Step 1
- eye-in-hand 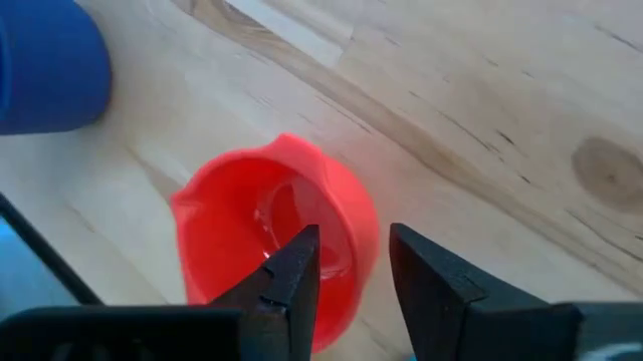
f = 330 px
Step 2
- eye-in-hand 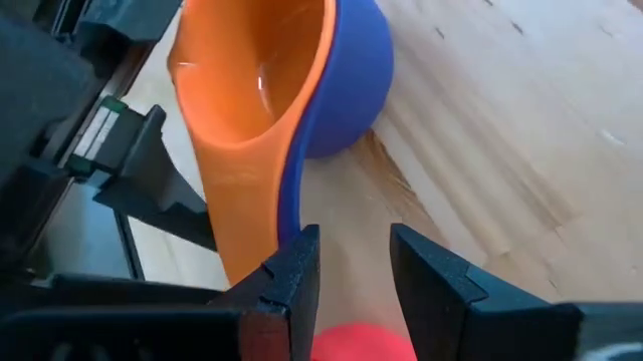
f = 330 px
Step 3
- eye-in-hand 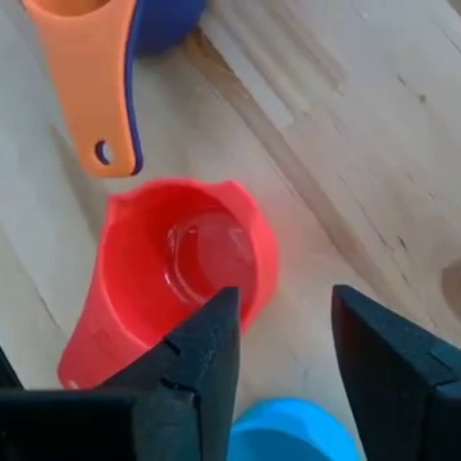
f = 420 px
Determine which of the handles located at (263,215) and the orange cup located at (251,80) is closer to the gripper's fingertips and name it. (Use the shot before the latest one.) The handles
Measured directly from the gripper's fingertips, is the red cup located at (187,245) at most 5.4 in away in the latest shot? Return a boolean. True
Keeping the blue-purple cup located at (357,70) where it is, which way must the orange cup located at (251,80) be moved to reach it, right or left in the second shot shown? Right
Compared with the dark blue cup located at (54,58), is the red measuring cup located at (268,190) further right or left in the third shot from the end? Right
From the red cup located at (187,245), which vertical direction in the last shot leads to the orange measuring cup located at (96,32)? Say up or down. Up
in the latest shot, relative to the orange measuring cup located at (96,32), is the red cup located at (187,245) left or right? Right
